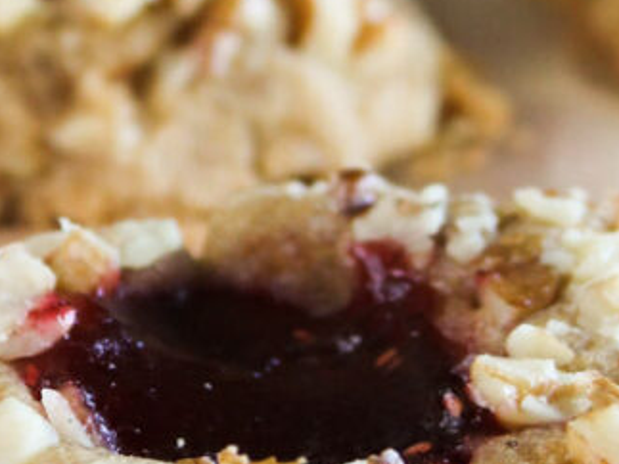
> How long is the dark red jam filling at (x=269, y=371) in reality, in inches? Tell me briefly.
Taking its longest dimension, the dark red jam filling at (x=269, y=371) measures about 0.9 in.
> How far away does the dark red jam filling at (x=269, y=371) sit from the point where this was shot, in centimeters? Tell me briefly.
Along the camera's viewing axis, the dark red jam filling at (x=269, y=371) is 18.3 cm out.
